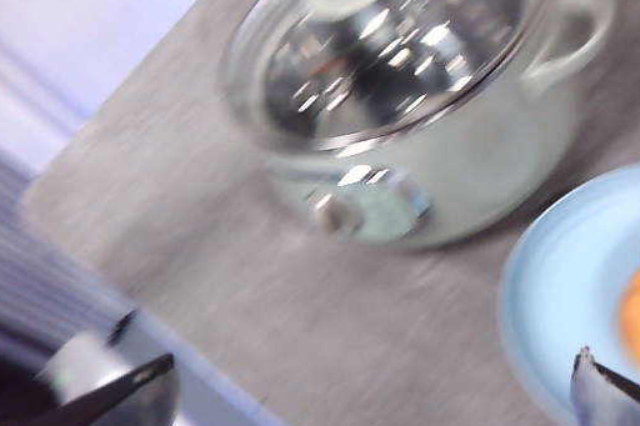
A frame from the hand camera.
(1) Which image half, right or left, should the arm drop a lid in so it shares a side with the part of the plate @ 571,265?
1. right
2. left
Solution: 1
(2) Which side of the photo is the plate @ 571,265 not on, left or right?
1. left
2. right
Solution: 1
